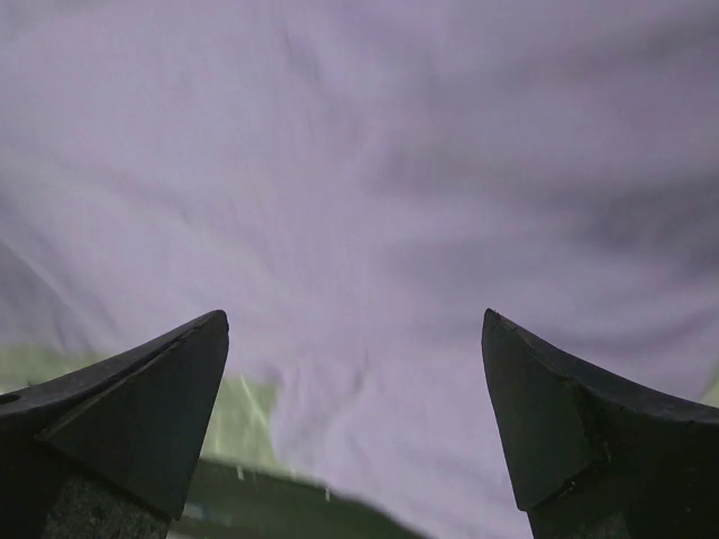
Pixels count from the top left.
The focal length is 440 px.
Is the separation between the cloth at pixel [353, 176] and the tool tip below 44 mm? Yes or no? no
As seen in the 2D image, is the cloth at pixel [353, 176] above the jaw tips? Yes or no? yes
